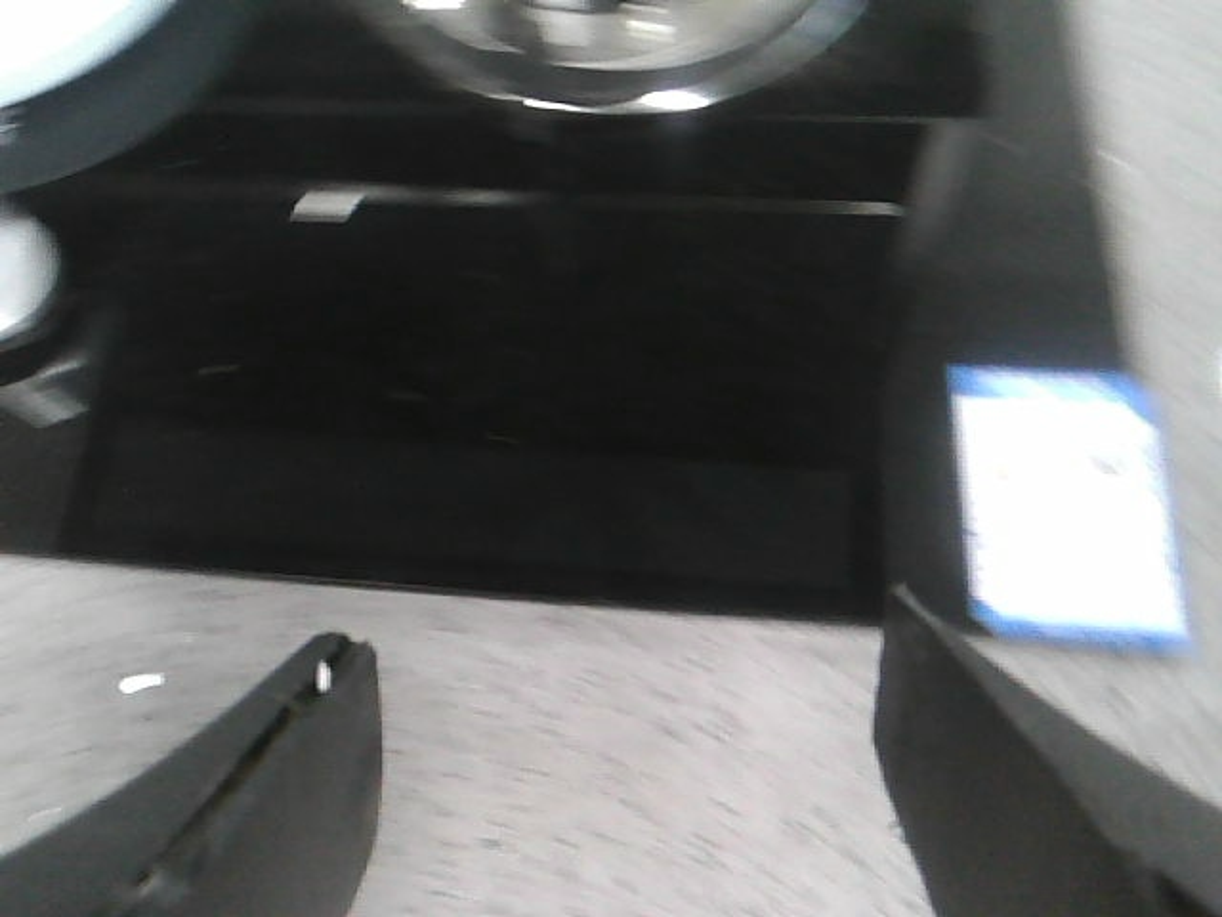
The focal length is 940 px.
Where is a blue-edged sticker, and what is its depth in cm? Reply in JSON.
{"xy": [1064, 499], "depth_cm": 23.6}
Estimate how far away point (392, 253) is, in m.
0.282
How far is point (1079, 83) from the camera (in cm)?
29.2
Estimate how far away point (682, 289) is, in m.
0.270
